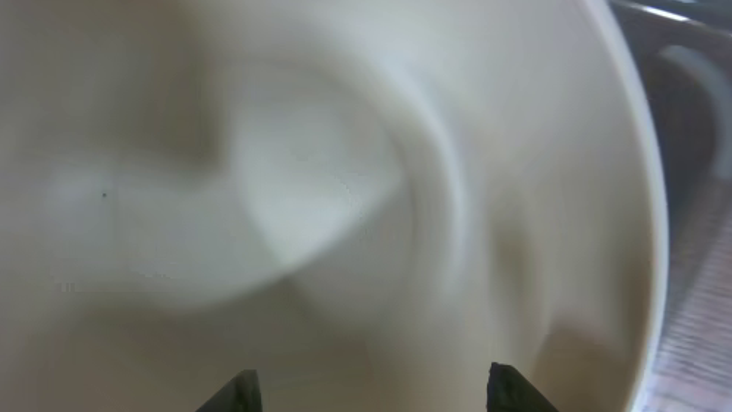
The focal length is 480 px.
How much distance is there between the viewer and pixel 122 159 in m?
0.158

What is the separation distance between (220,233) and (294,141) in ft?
0.132

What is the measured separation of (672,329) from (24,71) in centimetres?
21.6

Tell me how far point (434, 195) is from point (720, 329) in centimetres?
9.3

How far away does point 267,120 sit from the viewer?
0.151 metres

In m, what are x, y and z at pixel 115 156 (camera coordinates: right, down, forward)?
(-0.083, -0.017, 0.157)

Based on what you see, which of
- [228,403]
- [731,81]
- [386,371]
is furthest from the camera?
[386,371]

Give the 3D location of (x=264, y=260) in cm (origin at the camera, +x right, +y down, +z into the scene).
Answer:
(-3.4, 1.8, 15.9)

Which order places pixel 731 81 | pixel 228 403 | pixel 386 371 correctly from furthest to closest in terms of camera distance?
pixel 386 371 > pixel 731 81 > pixel 228 403

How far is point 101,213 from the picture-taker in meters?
0.160

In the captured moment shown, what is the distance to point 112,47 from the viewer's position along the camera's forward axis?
0.149 m

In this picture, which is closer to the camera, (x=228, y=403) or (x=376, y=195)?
(x=228, y=403)

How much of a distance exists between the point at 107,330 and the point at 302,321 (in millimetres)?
69

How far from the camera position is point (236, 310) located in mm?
162

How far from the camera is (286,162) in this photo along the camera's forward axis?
153mm

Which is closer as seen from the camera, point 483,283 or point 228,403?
point 228,403

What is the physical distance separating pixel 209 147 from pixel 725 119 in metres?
0.150

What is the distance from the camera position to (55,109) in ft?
0.503

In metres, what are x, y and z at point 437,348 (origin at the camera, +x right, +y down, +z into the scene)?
(0.023, 0.046, 0.153)

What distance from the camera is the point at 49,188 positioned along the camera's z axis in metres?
0.158

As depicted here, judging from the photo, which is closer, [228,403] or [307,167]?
[228,403]

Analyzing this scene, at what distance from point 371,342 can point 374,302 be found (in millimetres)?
14

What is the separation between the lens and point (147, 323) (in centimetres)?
16.3
